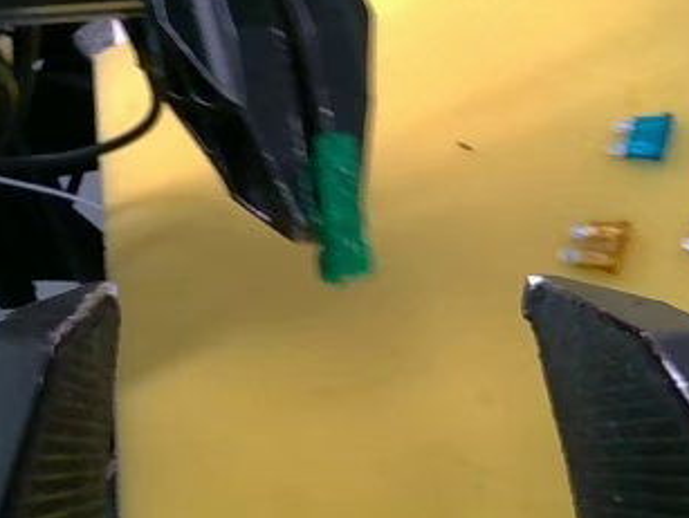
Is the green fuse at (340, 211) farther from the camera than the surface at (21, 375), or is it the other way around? the green fuse at (340, 211)
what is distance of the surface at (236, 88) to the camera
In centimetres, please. about 13 cm
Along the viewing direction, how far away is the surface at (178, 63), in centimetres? about 14 cm
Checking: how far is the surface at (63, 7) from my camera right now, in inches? about 7 in
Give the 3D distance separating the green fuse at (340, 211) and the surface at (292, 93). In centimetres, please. about 2 cm
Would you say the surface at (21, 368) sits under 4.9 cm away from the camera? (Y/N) N
